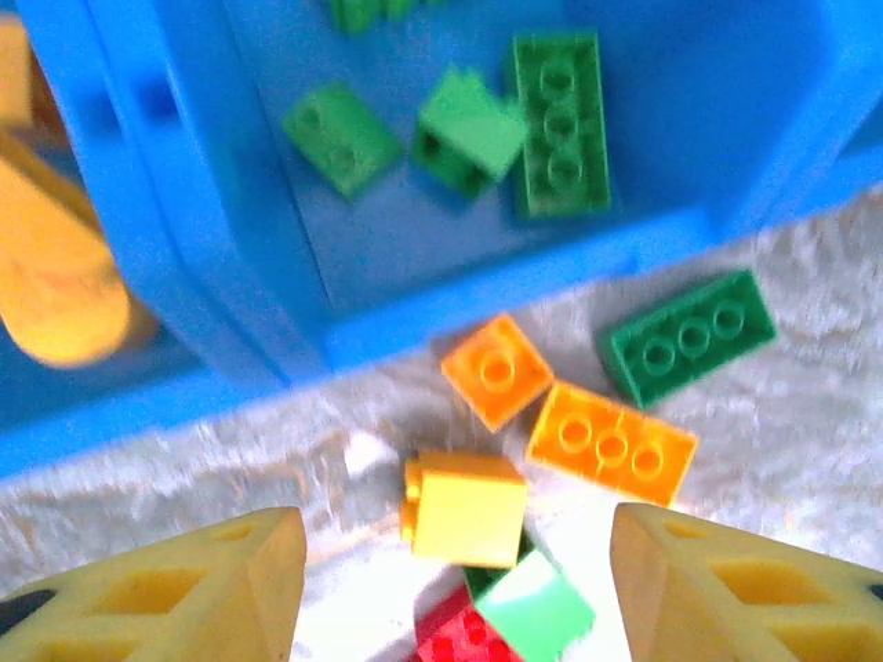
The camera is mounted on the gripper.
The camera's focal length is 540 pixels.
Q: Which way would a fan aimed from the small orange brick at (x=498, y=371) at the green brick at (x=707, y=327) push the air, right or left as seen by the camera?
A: right
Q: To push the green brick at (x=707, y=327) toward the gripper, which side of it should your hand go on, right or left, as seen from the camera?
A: right
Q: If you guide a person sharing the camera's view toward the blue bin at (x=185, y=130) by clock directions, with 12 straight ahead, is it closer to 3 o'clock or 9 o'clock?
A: 9 o'clock
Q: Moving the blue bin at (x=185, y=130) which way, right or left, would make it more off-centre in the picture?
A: left
